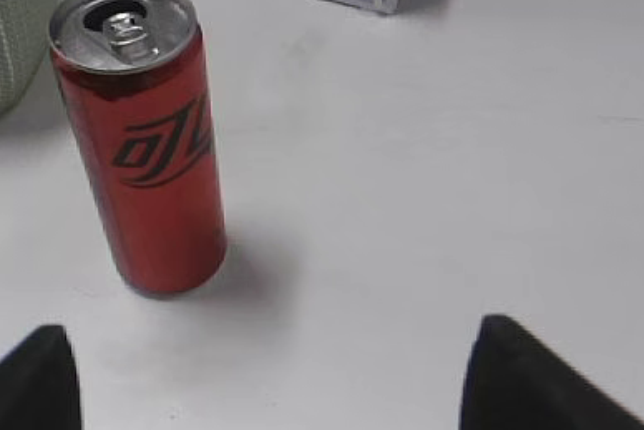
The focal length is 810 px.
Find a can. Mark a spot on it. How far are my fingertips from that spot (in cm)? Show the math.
Where the fingertips would meet: at (274, 388), depth ~ 12.1 cm
Can: at (125, 35), depth ~ 28.7 cm
Ahead = object depth - fingertip depth = 28.7 - 12.1 = 16.6 cm
Right of the fingertips ~ -5.4 cm
Down from the fingertips ~ -8.9 cm
Distance = sqrt(ahead**2 + right**2 + down**2) = sqrt(16.6**2 + (-5.4)**2 + (-8.9)**2) = 19.6 cm
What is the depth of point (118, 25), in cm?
29.1
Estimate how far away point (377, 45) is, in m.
0.493
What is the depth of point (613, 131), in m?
0.439
